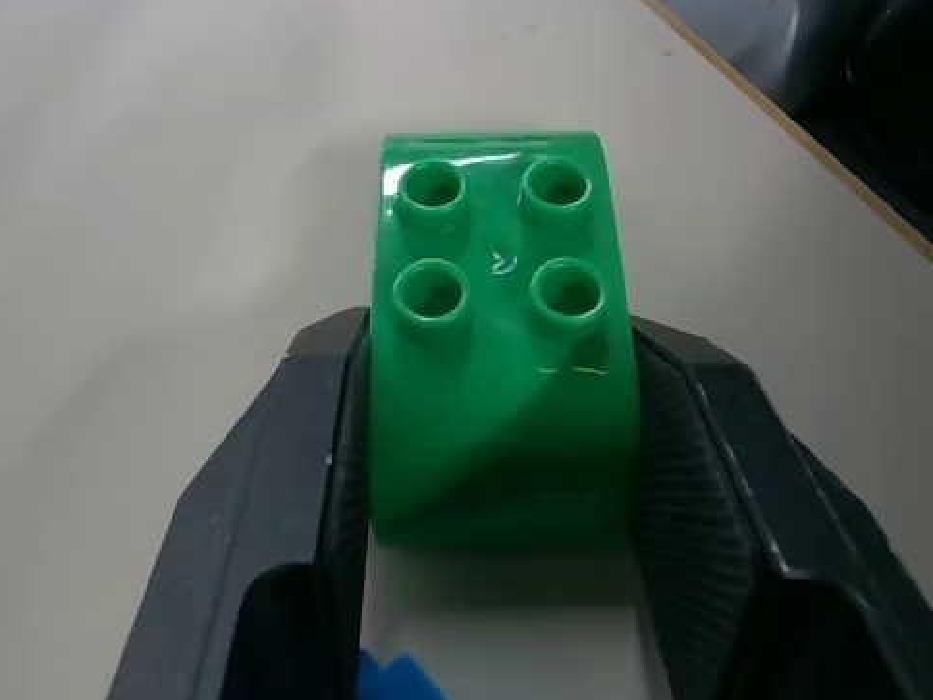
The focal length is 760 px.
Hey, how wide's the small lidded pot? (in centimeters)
no small lidded pot visible
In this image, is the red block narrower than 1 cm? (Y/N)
not visible
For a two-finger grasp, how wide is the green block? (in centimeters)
2.9 cm
